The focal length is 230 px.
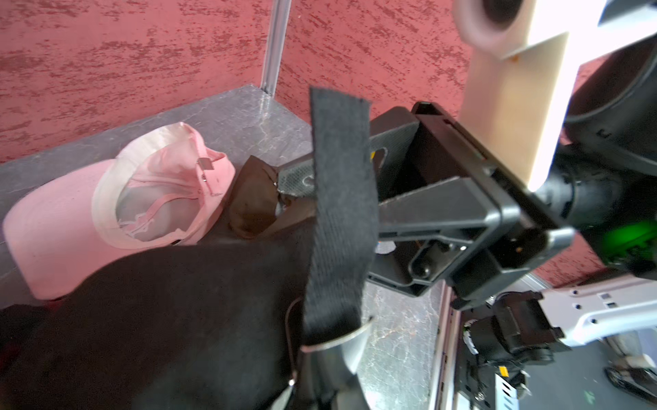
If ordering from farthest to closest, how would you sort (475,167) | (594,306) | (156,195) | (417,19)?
(417,19)
(156,195)
(594,306)
(475,167)

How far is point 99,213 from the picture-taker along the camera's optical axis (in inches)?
12.78

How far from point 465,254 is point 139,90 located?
0.586 metres

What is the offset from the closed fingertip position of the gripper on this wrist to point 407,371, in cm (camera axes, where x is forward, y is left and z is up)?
(27.2, -12.9, -20.0)

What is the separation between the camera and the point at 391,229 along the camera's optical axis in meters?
0.088

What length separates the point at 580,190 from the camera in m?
0.125

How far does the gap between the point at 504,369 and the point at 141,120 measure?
840 mm

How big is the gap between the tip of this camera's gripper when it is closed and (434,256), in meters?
0.060

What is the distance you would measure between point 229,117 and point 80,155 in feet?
0.932

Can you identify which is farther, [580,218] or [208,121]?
[208,121]

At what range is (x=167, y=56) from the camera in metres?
0.449

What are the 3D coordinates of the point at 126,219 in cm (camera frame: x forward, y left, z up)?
(34.7, 30.0, -2.3)

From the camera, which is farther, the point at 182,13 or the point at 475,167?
the point at 182,13

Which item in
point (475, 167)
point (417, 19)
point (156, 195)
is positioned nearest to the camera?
point (475, 167)

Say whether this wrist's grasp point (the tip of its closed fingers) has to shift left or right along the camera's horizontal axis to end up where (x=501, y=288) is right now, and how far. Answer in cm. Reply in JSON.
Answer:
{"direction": "right", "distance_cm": 8.4}

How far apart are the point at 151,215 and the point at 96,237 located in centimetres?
6.6

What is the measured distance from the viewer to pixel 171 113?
0.514 m

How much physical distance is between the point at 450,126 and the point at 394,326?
0.373 m

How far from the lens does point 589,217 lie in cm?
13.5

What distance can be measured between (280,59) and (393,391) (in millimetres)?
790

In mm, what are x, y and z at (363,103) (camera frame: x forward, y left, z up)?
(63, -10, 26)

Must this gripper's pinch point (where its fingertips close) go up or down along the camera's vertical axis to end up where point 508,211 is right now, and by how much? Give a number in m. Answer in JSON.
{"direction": "up", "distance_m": 0.048}

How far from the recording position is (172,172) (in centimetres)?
40.1

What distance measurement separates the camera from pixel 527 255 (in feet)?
0.299

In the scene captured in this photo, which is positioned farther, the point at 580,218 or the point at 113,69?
the point at 113,69

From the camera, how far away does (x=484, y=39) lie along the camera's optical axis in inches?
3.20

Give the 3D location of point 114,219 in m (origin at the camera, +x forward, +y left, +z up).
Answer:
(0.334, 0.308, -0.022)
